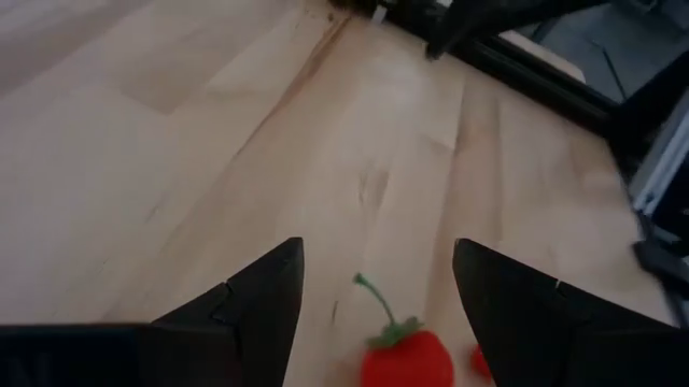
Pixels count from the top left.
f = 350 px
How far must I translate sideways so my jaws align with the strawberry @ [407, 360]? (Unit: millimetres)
Maybe 15 millimetres right.
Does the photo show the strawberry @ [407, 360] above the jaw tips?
No.
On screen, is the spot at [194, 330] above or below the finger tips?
The spot at [194, 330] appears below the finger tips in the camera image.
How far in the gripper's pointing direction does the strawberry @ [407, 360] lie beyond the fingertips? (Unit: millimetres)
That'd be 14 millimetres.
